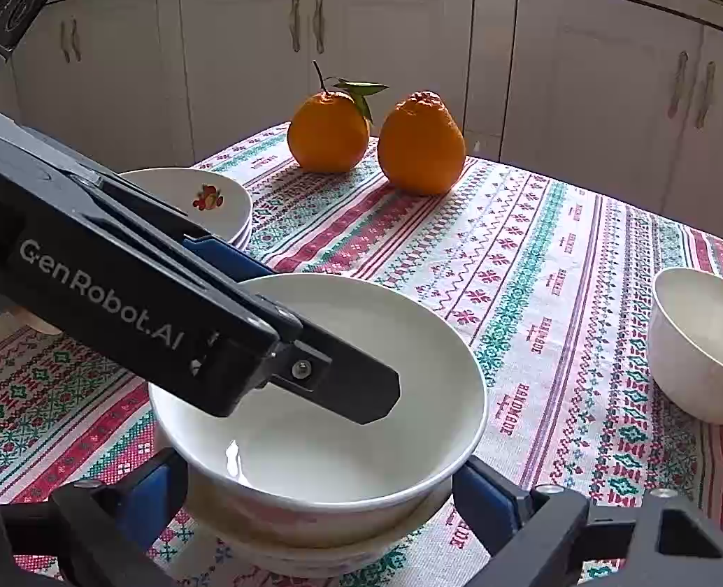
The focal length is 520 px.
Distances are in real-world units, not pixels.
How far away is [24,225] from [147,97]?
1.522 metres

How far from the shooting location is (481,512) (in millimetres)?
115

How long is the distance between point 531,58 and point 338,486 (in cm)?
103.4

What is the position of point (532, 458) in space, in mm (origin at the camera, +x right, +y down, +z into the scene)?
(86, 80, 239)

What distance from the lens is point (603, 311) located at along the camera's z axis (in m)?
0.346

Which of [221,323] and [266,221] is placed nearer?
[221,323]

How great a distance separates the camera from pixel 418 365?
0.589ft

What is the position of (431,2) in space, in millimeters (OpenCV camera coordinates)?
(156, -616, 971)

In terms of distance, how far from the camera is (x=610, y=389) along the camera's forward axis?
282 mm

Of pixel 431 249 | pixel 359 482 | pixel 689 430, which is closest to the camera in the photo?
pixel 359 482

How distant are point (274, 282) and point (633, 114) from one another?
3.358 feet

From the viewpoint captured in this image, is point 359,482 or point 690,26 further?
point 690,26

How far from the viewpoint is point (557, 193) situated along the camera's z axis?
1.689 ft

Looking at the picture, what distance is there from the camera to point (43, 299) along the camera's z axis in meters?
0.079

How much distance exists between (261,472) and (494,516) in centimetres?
8.4

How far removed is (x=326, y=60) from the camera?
1134 mm

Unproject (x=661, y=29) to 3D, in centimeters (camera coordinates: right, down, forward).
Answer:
(59.7, -53.1, 80.9)

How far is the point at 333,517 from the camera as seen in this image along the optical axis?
0.115m

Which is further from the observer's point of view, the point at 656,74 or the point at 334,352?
the point at 656,74

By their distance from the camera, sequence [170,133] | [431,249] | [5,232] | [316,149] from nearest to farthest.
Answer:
[5,232] → [431,249] → [316,149] → [170,133]

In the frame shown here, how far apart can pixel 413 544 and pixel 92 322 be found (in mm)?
168

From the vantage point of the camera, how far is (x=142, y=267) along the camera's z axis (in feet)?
0.273

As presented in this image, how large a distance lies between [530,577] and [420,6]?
113.6cm
